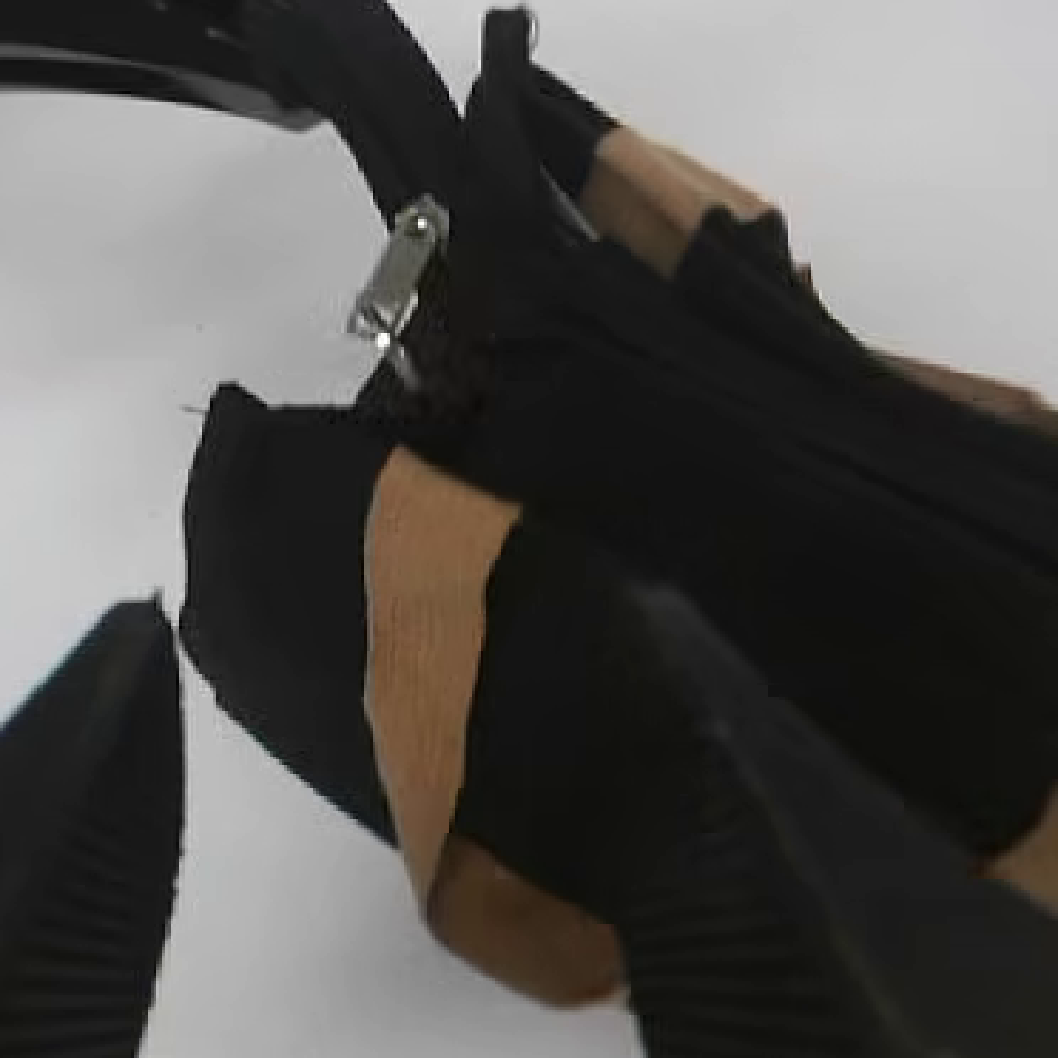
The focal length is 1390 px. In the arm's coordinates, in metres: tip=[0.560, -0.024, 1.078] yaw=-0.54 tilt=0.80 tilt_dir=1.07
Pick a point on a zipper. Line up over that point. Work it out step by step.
Zipper: at (396, 277)
Where the gripper would land: (417, 872)
Offset right in the picture ≈ -0.002 m
Offset up in the picture ≈ 0.102 m
Picture right, in the arm's axes = (cos(yaw), sin(yaw)) = (cos(-0.54), sin(-0.54)) = (0.858, -0.514)
Picture up, in the arm's axes = (-sin(yaw), cos(yaw)) = (0.514, 0.858)
Move = offset right × picture right + offset up × picture up = -0.002 × (0.858, -0.514) + 0.102 × (0.514, 0.858) = (0.051, 0.089) m
New position = tip + move = (0.560, -0.024) + (0.051, 0.089) = (0.611, 0.065) m
Length of the move = √(0.051² + 0.089²) = 0.103 m
Lined up already (within 0.02 m)? 0.103 ≥ 0.02, so no
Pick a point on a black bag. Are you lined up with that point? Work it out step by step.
Black bag: at (775, 496)
Where the gripper would land: (417, 872)
Offset right in the picture ≈ 0.066 m
Offset up in the picture ≈ 0.056 m
Picture right, in the arm's axes = (cos(yaw), sin(yaw)) = (cos(-0.54), sin(-0.54)) = (0.858, -0.514)
Picture up, in the arm's axes = (-sin(yaw), cos(yaw)) = (0.514, 0.858)
Move = offset right × picture right + offset up × picture up = 0.066 × (0.858, -0.514) + 0.056 × (0.514, 0.858) = (0.085, 0.014) m
New position = tip + move = (0.560, -0.024) + (0.085, 0.014) = (0.645, -0.010) m
Length of the move = √(0.085² + 0.014²) = 0.086 m
Lined up (within 0.02 m)? 0.086 ≥ 0.02, so no
